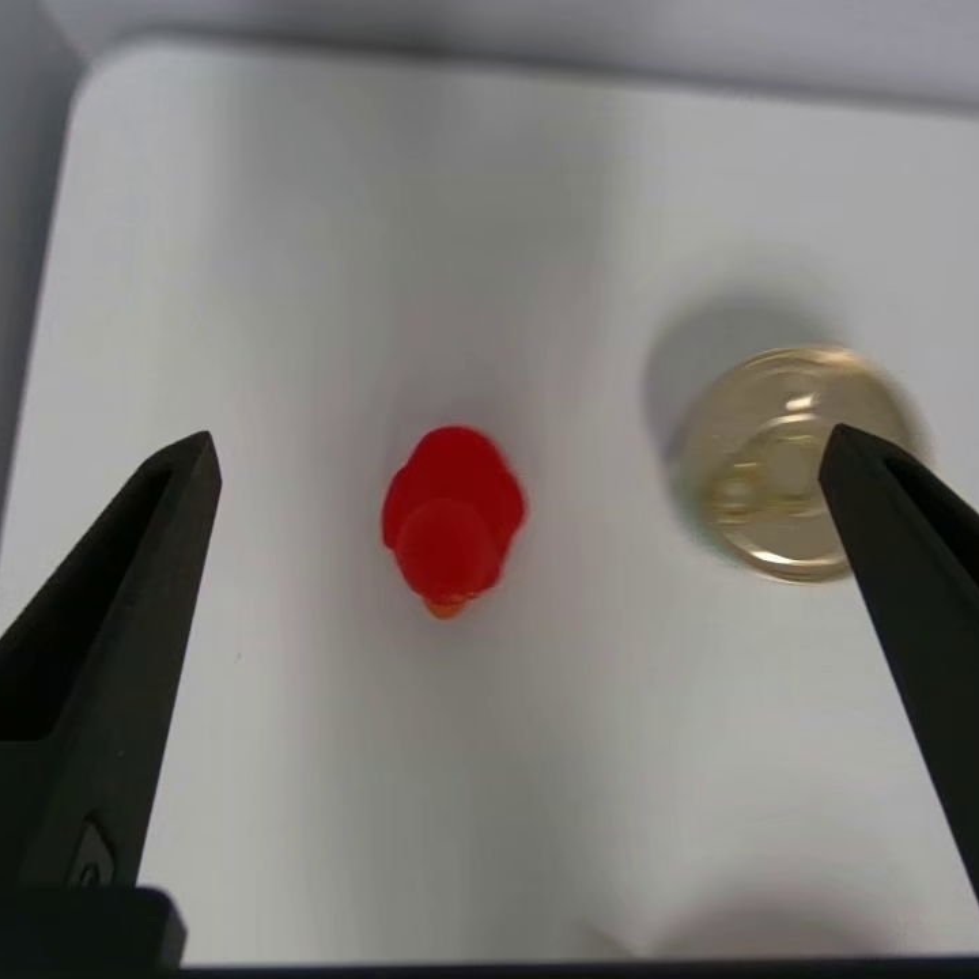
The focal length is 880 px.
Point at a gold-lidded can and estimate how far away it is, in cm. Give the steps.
Position in the image: (762, 419)
Edges: (731, 552), (855, 355)
Size in pixels = sqrt((855 - 731)^2 + (552 - 355)^2) = 233 px
Real size: about 6.6 cm
Distance = focal length * real size / size in pixels = 880 * 6.6 / 233 = 24.9 cm
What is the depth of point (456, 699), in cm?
27.5
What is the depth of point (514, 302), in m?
0.29
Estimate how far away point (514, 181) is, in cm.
29.4
